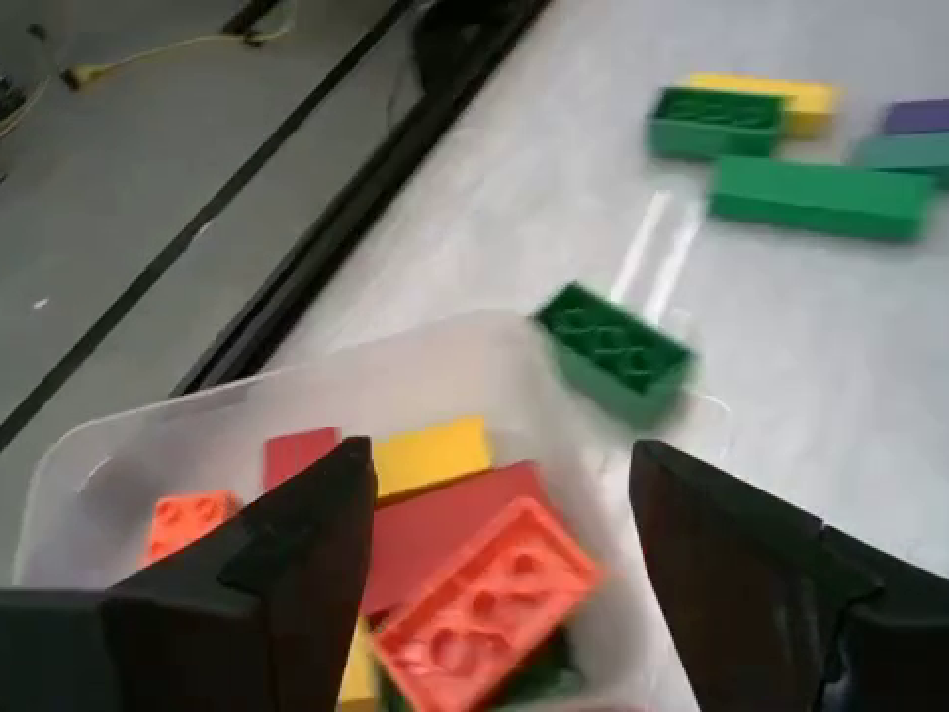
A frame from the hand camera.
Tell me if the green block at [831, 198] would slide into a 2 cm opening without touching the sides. No.
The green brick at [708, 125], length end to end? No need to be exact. 7 cm.
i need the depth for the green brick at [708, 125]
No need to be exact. 33 cm.
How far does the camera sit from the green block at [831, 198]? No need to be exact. 29 cm.
